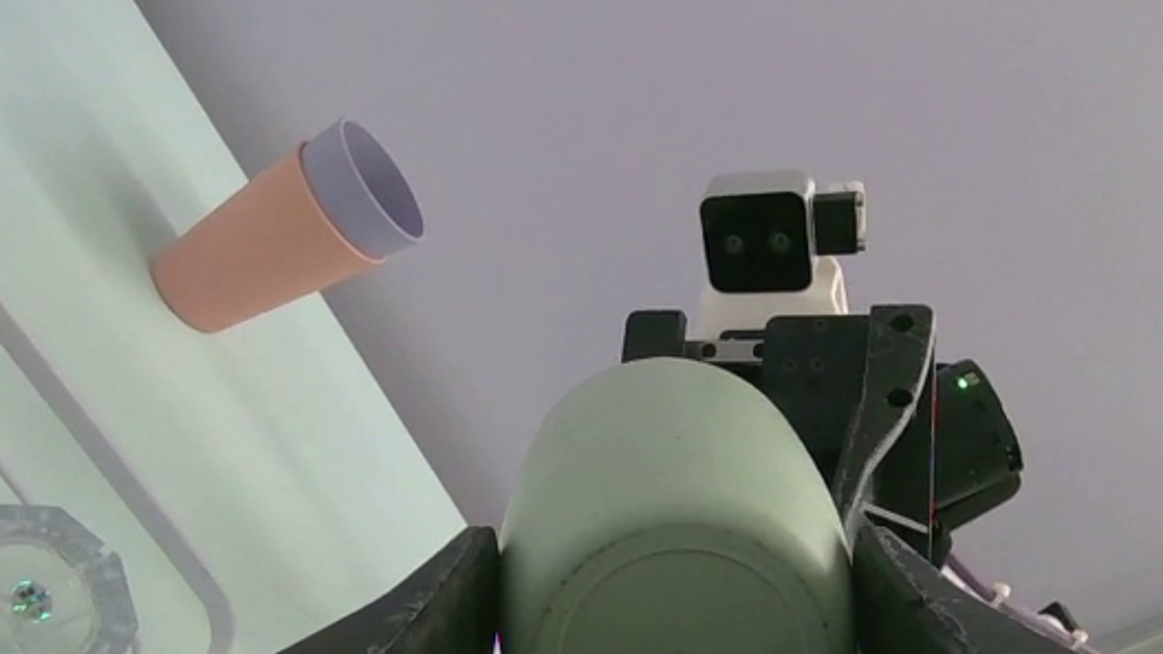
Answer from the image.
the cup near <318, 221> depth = 0.518 m
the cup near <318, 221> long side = 0.170 m
